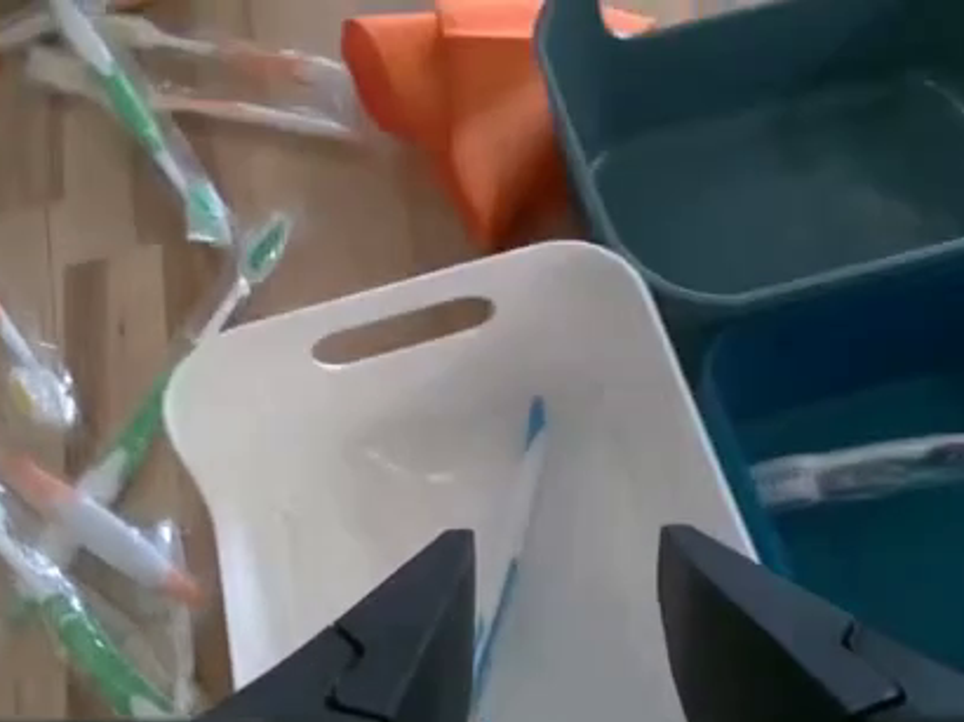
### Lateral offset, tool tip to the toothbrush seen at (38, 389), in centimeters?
Roughly 19.0 cm to the left for the toothbrush seen at (38, 389).

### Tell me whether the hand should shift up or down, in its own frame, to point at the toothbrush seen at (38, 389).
In gripper coordinates, pointing straight at the toothbrush seen at (38, 389) requires the gripper to move down.

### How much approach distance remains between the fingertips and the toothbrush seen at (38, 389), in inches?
Close to 7.1 in.

